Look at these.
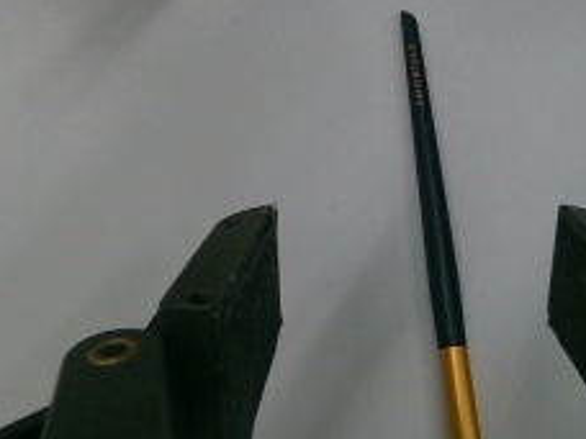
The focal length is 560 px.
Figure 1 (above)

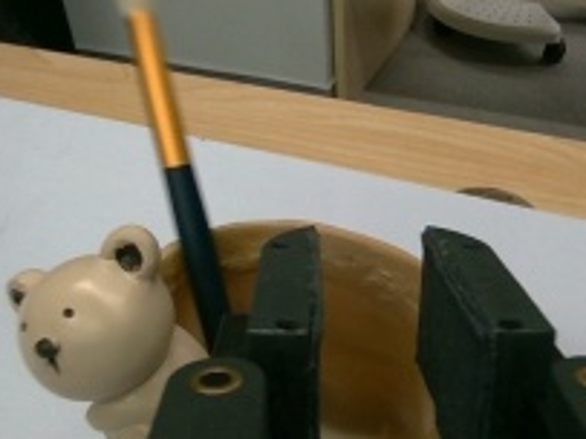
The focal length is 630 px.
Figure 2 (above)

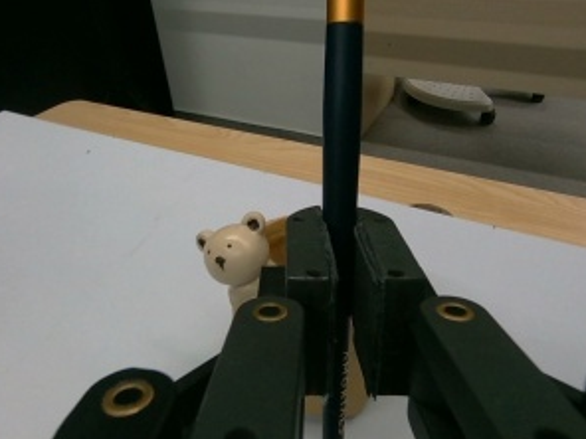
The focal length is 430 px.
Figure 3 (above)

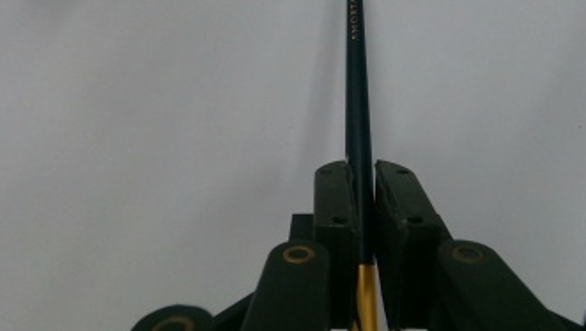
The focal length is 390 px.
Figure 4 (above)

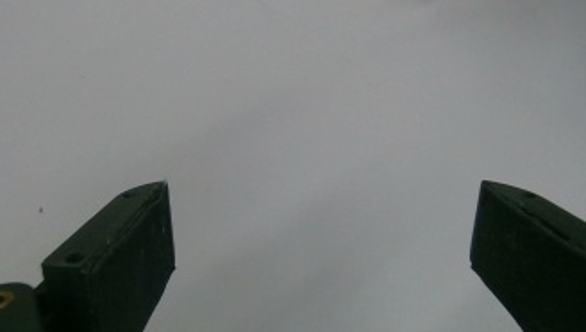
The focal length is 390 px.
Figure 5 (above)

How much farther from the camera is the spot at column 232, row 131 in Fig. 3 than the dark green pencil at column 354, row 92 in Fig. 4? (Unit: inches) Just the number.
16.2

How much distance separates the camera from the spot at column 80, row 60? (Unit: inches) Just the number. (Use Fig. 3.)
49.7

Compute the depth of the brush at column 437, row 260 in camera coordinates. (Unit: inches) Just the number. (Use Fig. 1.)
5.9

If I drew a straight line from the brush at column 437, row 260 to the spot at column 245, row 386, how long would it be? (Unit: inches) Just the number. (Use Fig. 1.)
3.3

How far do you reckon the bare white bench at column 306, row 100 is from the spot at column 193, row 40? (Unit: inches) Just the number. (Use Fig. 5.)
3.7

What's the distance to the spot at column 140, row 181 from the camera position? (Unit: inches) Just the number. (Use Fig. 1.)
6.8

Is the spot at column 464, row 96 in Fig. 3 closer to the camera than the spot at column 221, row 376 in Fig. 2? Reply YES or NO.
NO

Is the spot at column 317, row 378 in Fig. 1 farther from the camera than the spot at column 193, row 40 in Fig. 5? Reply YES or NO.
NO

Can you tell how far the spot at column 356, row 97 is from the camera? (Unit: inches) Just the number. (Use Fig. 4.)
4.1

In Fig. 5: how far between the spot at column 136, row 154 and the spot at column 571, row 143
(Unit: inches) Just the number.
9.5

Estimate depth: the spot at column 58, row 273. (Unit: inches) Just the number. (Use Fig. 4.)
5.3

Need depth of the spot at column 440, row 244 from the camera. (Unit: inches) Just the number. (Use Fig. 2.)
3.9

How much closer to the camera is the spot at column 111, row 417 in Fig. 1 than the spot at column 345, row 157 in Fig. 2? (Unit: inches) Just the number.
11.5

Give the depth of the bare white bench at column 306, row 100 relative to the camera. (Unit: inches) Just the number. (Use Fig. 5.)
9.3

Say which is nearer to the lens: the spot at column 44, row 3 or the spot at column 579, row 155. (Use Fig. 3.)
spot at column 44, row 3

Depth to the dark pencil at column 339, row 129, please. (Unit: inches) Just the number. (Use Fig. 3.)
3.6

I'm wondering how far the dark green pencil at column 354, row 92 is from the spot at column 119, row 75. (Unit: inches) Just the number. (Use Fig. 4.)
3.6

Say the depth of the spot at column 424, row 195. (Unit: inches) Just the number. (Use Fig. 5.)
7.9

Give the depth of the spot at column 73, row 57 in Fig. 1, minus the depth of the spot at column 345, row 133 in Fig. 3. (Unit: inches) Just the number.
4.0

